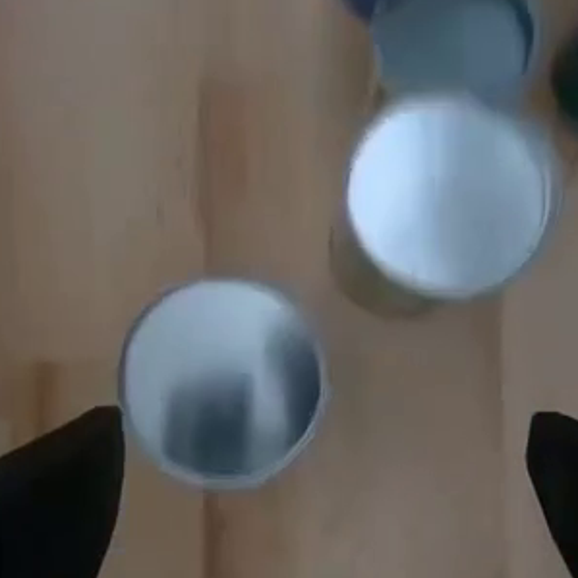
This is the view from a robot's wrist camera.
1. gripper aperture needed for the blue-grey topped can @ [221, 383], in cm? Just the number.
6.8
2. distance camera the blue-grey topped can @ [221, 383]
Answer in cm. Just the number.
20.0
